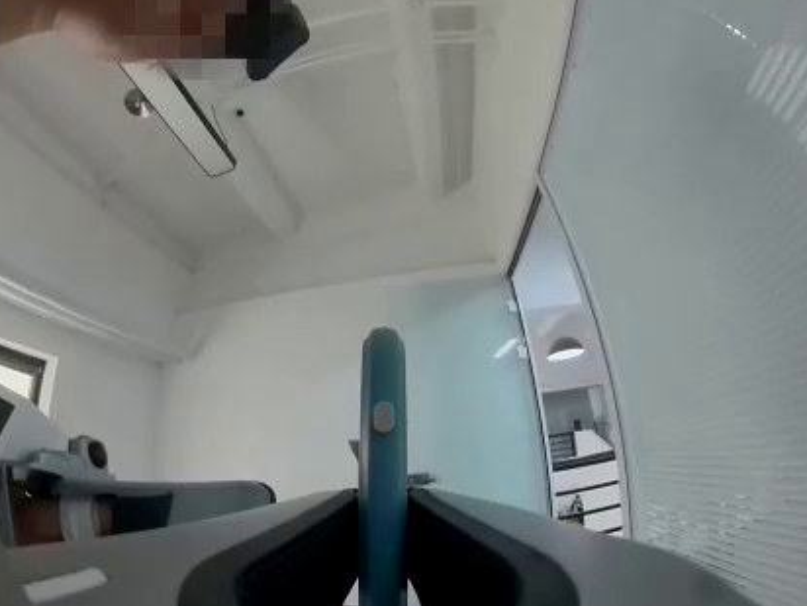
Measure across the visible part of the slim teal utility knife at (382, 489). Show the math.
True span ≈ 1.6 cm
Edge pixels: (359, 489), (408, 489)
Span in pixels = 408 - 359 = 49 px
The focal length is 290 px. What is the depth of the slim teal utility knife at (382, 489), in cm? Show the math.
Depth = focal length · true span / span in pixels = 290 · 1.6 / 49 = 9.5 cm
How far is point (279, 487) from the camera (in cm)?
193.2
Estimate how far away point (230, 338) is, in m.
2.403
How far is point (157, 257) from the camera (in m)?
2.430
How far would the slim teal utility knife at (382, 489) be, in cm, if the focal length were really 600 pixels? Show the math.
Depth = focal length · true span / span in pixels = 600 · 1.6 / 49 = 19.6 cm
